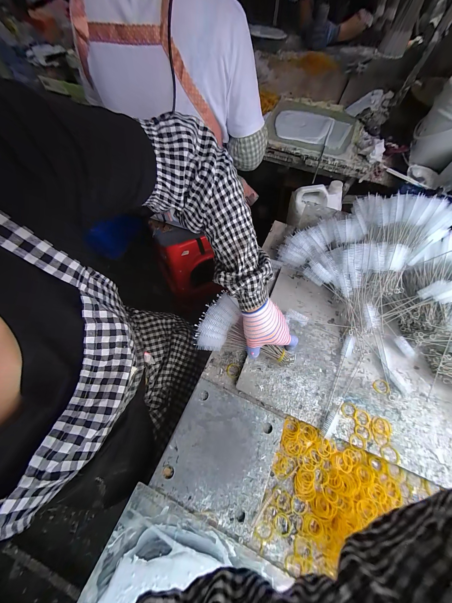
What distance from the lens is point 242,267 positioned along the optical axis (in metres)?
0.314

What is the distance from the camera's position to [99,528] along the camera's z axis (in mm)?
831

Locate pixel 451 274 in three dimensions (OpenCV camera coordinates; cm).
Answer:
(48.2, -5.8, 44.4)

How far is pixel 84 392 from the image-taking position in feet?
0.796

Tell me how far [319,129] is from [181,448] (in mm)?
1086

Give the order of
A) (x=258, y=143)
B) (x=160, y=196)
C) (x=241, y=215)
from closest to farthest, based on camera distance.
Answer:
(x=160, y=196), (x=241, y=215), (x=258, y=143)

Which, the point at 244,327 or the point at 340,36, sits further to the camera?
the point at 340,36

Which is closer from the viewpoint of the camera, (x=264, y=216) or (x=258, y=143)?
(x=258, y=143)

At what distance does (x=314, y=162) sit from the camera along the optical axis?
2.447ft

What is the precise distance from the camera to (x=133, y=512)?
355 mm

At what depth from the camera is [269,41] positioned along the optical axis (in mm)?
1051

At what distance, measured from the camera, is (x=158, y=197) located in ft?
0.890

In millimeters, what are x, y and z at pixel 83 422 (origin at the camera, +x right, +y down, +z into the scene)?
(-152, 129, 221)

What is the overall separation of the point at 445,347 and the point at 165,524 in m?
0.624

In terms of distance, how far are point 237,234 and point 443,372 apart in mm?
488

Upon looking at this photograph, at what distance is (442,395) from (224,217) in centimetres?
55.4

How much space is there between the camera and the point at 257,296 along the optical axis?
334 millimetres

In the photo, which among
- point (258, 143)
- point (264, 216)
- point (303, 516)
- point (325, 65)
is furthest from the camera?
point (264, 216)

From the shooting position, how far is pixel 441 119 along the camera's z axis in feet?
2.056

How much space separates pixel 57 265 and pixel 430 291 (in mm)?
613

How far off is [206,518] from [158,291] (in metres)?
1.310

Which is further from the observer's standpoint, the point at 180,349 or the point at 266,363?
the point at 180,349

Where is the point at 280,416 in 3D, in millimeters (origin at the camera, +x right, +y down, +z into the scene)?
(111, 232, 420)
